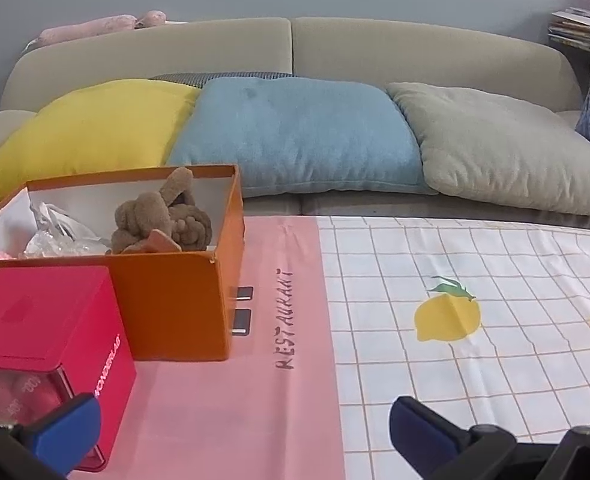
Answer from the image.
Q: Estimate the camera's range to the spot at pixel [481, 63].
[A] 326.0 centimeters
[B] 76.8 centimeters
[C] 201.3 centimeters
[D] 124.3 centimeters
A: D
Q: i need the depth for the spot at pixel [488, 450]
[A] 3.9 centimeters
[B] 7.7 centimeters
A: B
Q: depth from camera for the spot at pixel [134, 30]
[A] 87.9 centimeters
[B] 128.6 centimeters
A: B
Q: Estimate depth: the spot at pixel [185, 96].
[A] 939.9 centimeters
[B] 198.4 centimeters
[C] 91.2 centimeters
[D] 431.8 centimeters
A: C
Q: Could you check if the spot at pixel [555, 124] is closer to the camera than 60 centimeters?
[A] No
[B] Yes
A: A
Q: Tell me: the spot at pixel [10, 18] or the spot at pixel [112, 121], which is nearer the camera?
[A] the spot at pixel [10, 18]
[B] the spot at pixel [112, 121]
A: B
Q: Let me check the distance from the spot at pixel [10, 18] to the spot at pixel [134, 30].
[A] 56.6 centimeters
[B] 18.4 centimeters
[C] 10.5 centimeters
[D] 32.3 centimeters
A: A
